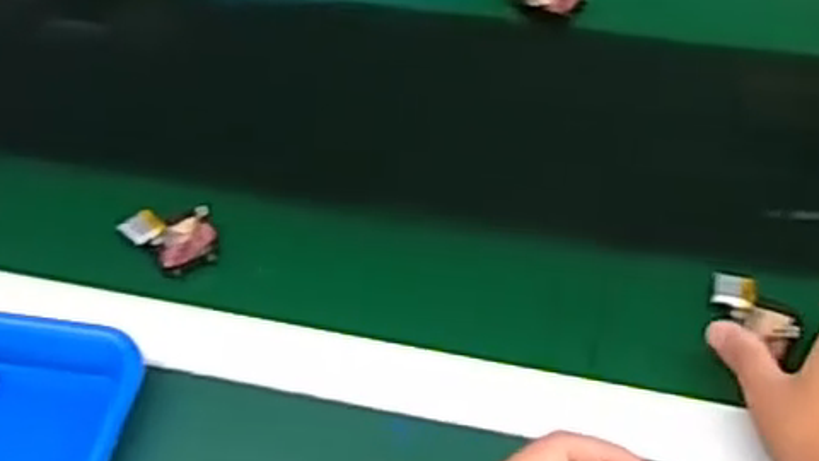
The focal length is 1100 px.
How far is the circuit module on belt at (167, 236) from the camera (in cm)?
68.0
